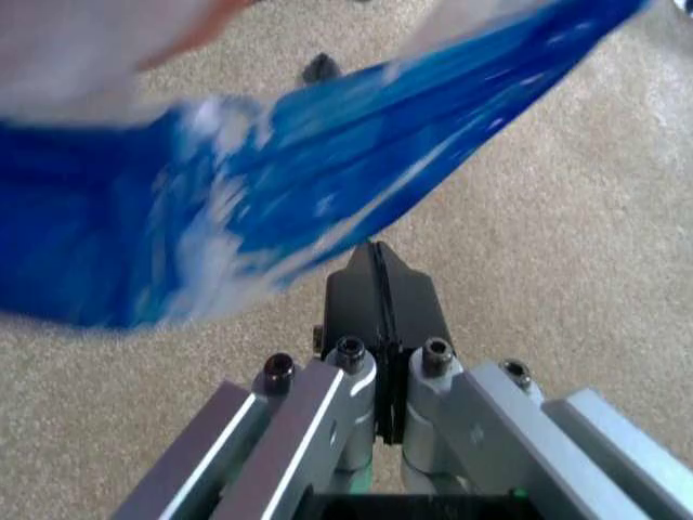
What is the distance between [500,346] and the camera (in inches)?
13.88

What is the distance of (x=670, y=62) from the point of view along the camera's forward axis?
528 mm

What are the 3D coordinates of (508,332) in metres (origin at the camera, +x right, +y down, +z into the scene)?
(0.169, 0.055, 0.359)

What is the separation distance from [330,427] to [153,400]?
1.005 feet

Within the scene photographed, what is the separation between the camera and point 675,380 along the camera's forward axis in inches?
14.30

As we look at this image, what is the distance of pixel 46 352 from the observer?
32.0cm

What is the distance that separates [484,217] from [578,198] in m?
0.13

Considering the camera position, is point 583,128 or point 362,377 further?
point 583,128

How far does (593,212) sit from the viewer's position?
0.42m

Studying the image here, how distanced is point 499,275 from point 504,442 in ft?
1.12

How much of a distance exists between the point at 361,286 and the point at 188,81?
14.93 inches

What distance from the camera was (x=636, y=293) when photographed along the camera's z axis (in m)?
0.39

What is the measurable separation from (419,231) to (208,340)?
0.768ft

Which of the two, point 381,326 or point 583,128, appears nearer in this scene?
point 381,326

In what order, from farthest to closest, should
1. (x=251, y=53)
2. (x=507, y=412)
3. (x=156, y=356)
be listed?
1. (x=251, y=53)
2. (x=156, y=356)
3. (x=507, y=412)

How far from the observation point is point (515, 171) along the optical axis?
43.2 cm

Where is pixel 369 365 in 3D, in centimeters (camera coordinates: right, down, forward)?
(0.7, 2.1, 9.3)

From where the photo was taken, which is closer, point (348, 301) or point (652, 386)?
point (348, 301)

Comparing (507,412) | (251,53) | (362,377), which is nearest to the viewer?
(507,412)

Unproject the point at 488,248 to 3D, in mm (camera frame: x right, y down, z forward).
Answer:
(161, -10, 388)

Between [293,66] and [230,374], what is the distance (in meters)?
0.29

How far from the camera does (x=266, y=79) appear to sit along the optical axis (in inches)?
16.80

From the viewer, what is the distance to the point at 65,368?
12.53 inches
